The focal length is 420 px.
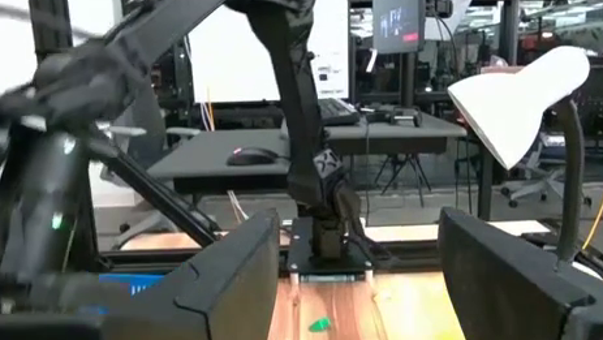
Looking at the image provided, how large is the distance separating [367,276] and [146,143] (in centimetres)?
246.1

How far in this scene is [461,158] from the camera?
3.493 meters

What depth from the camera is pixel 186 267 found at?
72 mm

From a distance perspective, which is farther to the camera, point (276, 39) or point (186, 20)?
point (276, 39)

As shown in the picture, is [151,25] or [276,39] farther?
[276,39]

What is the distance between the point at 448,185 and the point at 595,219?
110.7 centimetres

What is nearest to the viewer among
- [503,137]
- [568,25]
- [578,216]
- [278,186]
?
[503,137]

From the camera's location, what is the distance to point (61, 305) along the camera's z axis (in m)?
0.272

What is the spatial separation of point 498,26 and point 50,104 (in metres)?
3.621

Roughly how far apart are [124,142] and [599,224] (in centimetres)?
310.7

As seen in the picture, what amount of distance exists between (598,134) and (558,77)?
78.40 inches

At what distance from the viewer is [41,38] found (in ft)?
1.811

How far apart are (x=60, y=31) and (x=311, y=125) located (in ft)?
1.142

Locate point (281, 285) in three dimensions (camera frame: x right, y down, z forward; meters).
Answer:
(-0.026, 0.163, 0.605)

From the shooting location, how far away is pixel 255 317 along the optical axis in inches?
3.23

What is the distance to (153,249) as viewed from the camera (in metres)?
0.700

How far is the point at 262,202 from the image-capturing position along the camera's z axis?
3033mm

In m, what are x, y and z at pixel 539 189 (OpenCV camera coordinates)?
(1.858, 0.153, 3.184)

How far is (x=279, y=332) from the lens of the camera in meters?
0.502

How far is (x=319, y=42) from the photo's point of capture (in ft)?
10.002

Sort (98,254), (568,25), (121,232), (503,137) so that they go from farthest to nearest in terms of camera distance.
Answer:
1. (568,25)
2. (121,232)
3. (98,254)
4. (503,137)

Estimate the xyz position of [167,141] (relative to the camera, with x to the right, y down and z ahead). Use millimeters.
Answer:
(-995, -217, 3208)

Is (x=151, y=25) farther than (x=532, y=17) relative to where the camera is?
No
